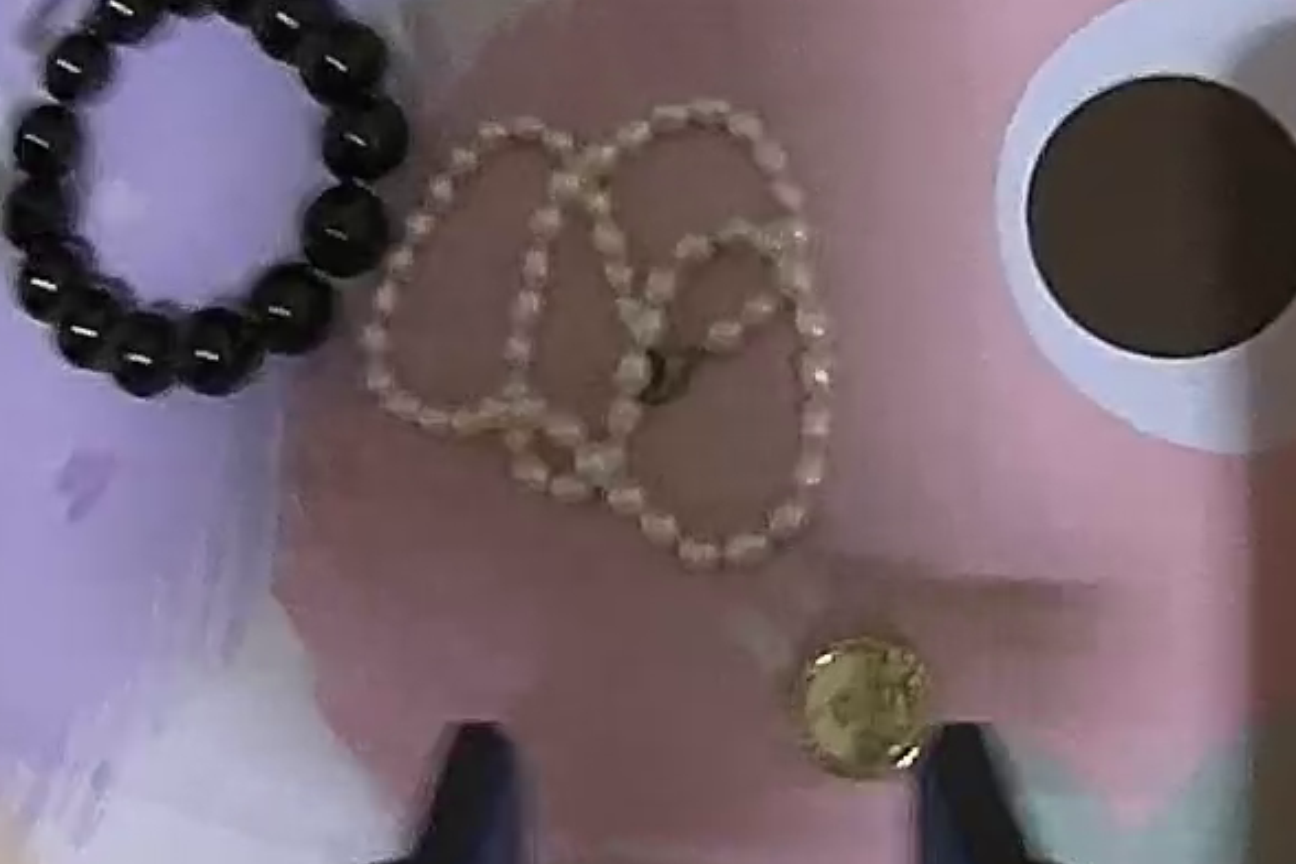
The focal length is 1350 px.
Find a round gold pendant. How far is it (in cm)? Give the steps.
Position in the image: (862, 697)
Endpoints: (862, 635), (862, 779)
Span in pixels = 779 - 635 = 144 px
Physical span: about 2.0 cm
Distance = focal length * physical span / span in pixels = 1350 * 2.0 / 144 = 18.8 cm
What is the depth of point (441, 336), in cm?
20.9
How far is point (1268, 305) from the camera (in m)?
0.173
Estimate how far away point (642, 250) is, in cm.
20.1
